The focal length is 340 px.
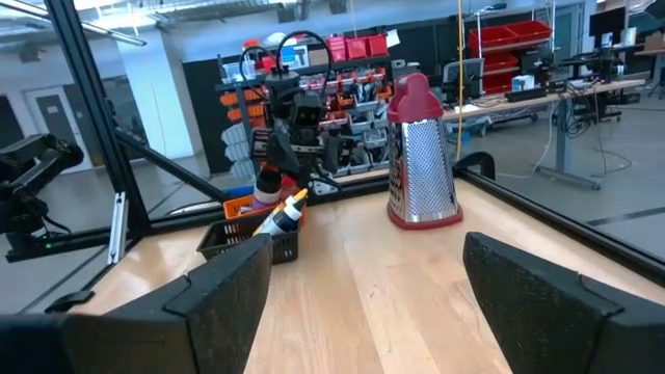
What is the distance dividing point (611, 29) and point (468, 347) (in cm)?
430.7

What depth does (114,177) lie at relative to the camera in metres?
0.697

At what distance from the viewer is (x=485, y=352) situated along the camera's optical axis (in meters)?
0.304

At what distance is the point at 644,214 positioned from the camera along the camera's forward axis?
6.792 ft

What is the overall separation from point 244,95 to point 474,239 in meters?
2.896

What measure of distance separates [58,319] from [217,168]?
4.514 meters

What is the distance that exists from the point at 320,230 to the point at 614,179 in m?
3.037

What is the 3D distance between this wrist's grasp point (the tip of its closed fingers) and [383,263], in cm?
38.7

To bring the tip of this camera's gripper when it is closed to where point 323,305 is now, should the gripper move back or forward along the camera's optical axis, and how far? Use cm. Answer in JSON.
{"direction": "forward", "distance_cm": 30.0}

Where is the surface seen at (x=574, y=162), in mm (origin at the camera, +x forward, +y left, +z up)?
(3109, -2229, 247)

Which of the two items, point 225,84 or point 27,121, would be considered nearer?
point 225,84

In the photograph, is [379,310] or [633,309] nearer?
[633,309]

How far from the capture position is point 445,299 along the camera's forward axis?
38.3 centimetres

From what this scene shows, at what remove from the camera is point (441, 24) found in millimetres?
4337

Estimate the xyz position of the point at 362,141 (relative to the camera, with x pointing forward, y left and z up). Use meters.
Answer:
(2.391, -0.199, 0.334)

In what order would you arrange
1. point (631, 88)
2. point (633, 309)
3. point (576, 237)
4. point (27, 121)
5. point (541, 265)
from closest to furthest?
point (633, 309) → point (541, 265) → point (576, 237) → point (631, 88) → point (27, 121)

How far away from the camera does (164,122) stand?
15.394ft

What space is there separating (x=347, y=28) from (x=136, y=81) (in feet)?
9.657

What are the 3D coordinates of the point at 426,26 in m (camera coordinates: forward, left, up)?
(4.335, -1.194, 2.098)

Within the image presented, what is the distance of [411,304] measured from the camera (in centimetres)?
38.5

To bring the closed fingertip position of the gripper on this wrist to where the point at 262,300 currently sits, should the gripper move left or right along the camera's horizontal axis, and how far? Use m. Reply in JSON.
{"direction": "left", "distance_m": 0.031}

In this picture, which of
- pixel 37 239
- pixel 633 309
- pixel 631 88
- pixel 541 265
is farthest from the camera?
pixel 631 88

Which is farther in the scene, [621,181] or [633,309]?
[621,181]

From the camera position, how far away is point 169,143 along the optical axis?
15.728 ft

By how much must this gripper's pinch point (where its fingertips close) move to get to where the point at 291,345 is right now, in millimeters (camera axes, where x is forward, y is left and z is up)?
(246, 55, -146)

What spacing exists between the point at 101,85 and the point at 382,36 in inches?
75.26

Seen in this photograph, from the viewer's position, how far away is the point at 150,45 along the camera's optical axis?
14.676 ft
